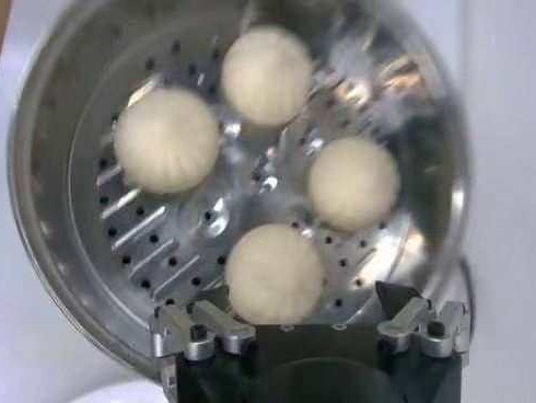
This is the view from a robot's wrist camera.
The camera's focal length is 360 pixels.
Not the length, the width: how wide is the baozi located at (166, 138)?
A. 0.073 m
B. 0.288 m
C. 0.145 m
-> A.
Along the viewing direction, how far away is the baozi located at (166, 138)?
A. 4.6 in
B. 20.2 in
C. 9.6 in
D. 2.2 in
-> C.
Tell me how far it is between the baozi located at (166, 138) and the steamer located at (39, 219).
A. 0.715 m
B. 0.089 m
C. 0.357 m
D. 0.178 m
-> B.
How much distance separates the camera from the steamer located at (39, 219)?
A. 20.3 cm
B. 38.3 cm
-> A.
